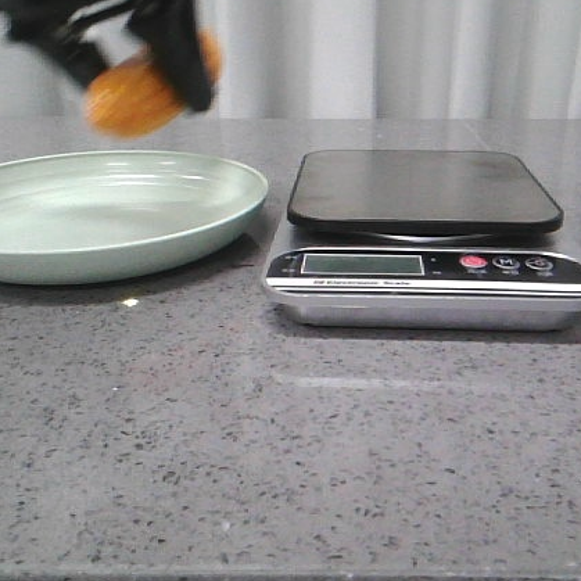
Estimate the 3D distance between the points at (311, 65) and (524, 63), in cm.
25.4
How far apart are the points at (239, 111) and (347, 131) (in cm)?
12.3
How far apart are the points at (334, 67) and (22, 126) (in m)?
0.366
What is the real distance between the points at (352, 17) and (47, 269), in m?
0.525
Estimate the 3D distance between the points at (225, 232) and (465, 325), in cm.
13.3
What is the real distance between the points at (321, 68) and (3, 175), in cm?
41.2
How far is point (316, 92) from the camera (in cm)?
77.1
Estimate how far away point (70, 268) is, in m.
0.308
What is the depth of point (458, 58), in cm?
74.0
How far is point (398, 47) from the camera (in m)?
0.811
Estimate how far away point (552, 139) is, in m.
0.822
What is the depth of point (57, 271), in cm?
30.8
